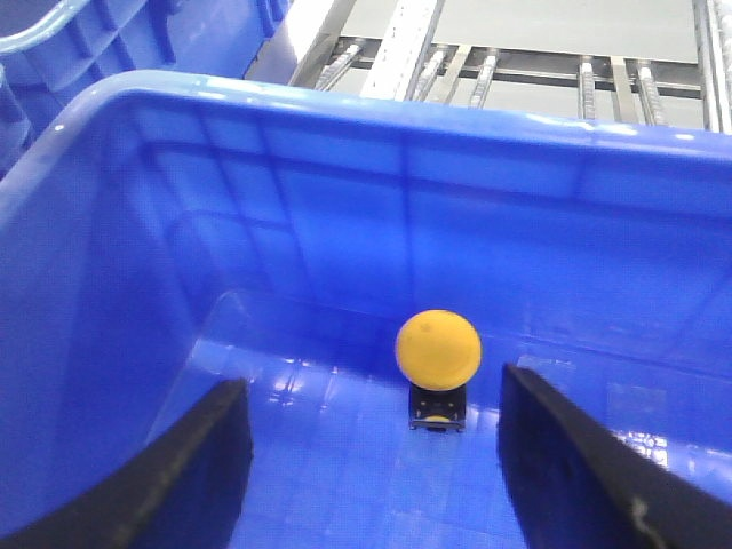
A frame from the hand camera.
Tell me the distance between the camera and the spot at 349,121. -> approx. 226 millimetres
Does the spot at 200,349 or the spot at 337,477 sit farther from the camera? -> the spot at 200,349
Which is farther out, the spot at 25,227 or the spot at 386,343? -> the spot at 386,343
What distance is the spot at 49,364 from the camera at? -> approx. 241 millimetres
